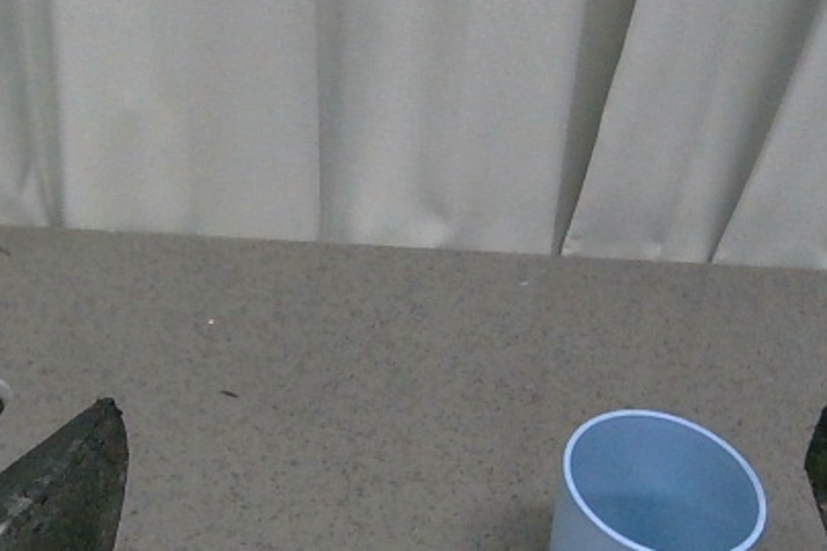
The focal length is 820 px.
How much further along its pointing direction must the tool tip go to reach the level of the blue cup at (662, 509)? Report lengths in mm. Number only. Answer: 192
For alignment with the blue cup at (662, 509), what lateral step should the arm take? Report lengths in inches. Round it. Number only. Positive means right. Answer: 5
